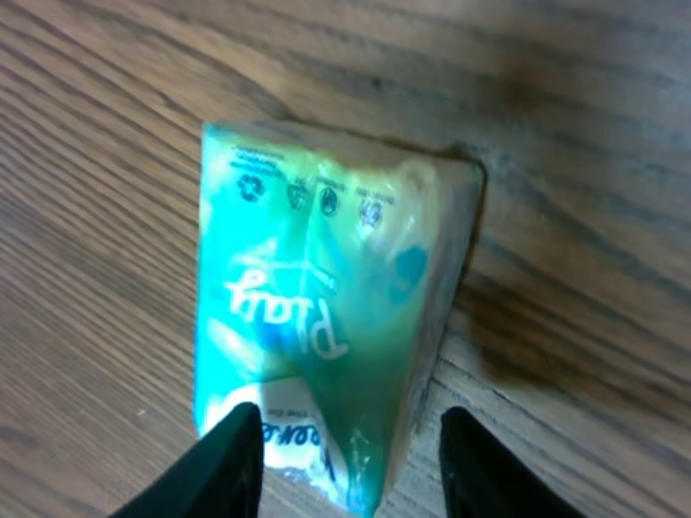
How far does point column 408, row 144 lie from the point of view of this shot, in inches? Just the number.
3.9
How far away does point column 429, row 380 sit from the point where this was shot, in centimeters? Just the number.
10.9
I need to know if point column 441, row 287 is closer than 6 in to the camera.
yes
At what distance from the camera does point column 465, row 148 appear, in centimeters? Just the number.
9.5
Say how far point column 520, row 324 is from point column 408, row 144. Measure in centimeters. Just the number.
4.5
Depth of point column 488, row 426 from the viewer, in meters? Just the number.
0.108
